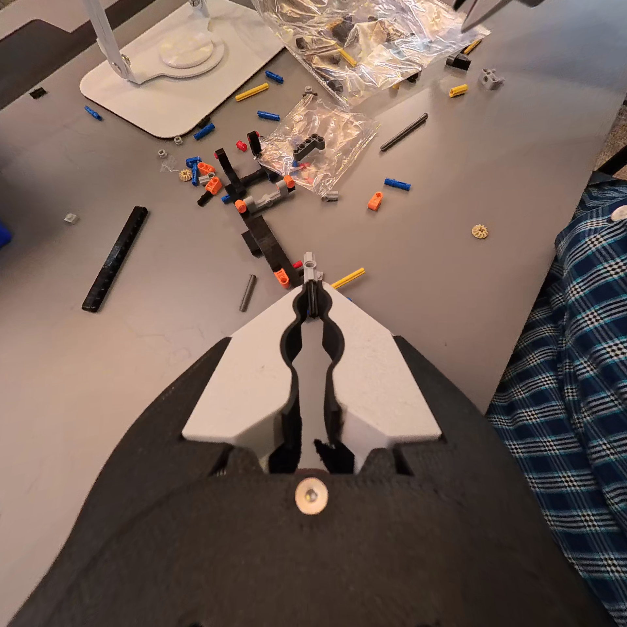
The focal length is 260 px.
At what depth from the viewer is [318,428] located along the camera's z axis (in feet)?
0.590

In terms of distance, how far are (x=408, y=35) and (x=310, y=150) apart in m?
0.216

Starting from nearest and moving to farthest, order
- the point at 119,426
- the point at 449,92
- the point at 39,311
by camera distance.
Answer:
the point at 119,426 → the point at 39,311 → the point at 449,92

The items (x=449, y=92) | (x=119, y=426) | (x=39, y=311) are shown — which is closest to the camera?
(x=119, y=426)

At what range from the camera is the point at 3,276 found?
228 millimetres

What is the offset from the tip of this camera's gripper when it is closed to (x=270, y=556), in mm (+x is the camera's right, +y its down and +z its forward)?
(-7, 54, -110)

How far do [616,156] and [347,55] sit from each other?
22.70 inches

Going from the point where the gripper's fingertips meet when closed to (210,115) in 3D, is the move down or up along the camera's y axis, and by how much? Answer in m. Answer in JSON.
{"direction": "up", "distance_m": 0.198}

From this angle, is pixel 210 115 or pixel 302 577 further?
pixel 210 115

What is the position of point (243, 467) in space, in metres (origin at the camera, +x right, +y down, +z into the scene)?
(-0.015, 0.033, 0.056)

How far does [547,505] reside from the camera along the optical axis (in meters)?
0.162

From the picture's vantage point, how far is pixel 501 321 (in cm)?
19.9

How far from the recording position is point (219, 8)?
1.122 feet

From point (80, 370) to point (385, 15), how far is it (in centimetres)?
50.5

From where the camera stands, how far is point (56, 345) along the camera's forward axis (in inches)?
8.11

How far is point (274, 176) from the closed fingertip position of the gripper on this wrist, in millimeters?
152

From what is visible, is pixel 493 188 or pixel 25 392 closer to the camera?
pixel 25 392

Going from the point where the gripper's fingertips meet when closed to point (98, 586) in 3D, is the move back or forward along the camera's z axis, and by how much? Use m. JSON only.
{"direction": "back", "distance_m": 0.112}

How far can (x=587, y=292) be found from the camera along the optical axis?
0.159m

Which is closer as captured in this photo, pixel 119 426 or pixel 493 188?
pixel 119 426

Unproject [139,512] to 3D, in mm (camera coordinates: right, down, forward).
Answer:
(-33, 38, 50)

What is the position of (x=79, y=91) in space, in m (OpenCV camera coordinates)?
(-0.271, -0.257, 0.305)

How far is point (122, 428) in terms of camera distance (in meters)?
0.184

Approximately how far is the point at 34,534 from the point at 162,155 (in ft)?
1.029

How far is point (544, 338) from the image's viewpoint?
19.1 cm

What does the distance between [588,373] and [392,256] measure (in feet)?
0.466

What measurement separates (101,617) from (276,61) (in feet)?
1.428
